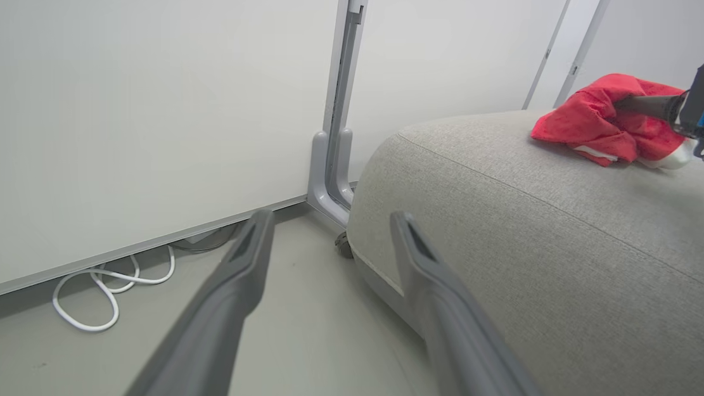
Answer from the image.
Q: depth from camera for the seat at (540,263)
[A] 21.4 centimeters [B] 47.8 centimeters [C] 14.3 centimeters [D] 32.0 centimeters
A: [D] 32.0 centimeters
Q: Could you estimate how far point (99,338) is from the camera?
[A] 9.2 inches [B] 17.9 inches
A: [B] 17.9 inches
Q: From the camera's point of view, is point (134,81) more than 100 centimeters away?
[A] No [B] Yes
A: [A] No
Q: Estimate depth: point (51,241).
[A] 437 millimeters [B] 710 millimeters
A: [A] 437 millimeters
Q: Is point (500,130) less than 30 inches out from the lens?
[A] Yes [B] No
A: [A] Yes
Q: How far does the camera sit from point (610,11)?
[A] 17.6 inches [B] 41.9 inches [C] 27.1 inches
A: [B] 41.9 inches
